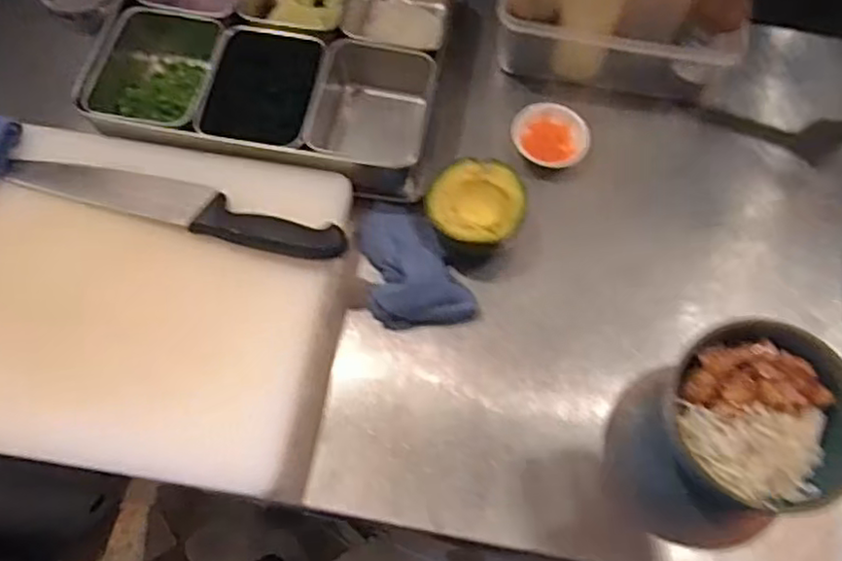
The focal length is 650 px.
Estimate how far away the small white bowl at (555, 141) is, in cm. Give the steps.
Edge pixels: (511, 137), (590, 137)
True span ≈ 8.4 cm
Span in the image = 590 - 511 = 79 px
Depth = focal length × true span / span in the image = 650 × 8.4 / 79 = 69.1 cm
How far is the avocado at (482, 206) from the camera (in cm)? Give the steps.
Edge pixels: (424, 206), (527, 206)
True span ≈ 10.1 cm
Span in the image = 527 - 424 = 103 px
Depth = focal length × true span / span in the image = 650 × 10.1 / 103 = 63.7 cm
